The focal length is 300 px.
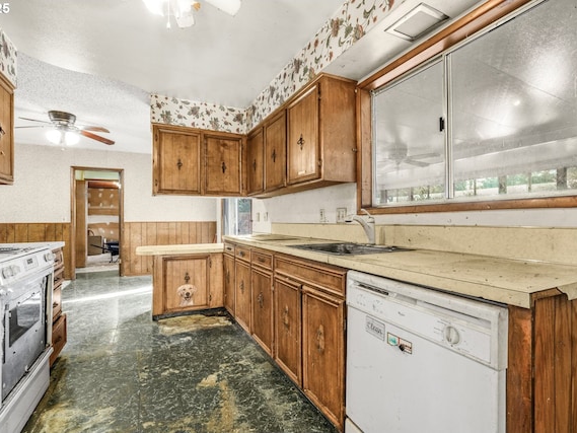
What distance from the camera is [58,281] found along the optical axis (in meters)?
2.31

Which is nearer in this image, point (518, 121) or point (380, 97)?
point (518, 121)

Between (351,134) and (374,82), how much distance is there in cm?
39

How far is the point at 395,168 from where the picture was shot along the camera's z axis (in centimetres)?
215

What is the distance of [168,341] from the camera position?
2.69 metres

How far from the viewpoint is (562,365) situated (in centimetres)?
83

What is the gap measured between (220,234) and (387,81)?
4.72 metres

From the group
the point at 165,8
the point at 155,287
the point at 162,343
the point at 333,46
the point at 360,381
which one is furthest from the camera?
the point at 155,287

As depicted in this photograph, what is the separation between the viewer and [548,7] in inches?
52.9

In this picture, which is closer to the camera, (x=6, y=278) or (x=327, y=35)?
(x=6, y=278)

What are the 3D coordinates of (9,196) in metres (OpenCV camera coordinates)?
(-4.85, -0.35, 5.15)

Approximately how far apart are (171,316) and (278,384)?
1.82m

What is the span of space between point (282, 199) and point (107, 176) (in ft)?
21.1

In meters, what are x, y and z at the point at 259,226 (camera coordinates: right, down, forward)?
(-0.40, 0.14, 4.09)

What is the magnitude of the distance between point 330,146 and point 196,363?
1.93m

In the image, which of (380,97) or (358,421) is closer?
(358,421)

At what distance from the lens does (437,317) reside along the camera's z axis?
0.97 meters

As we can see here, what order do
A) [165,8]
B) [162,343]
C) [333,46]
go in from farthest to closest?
[162,343] → [333,46] → [165,8]

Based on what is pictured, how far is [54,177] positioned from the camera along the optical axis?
538 centimetres

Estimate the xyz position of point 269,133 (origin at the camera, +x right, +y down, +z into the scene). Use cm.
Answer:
(-20, -86, 306)

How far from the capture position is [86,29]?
83.6 inches

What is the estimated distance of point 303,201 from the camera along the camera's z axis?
302 centimetres

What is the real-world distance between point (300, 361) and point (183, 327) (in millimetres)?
1718
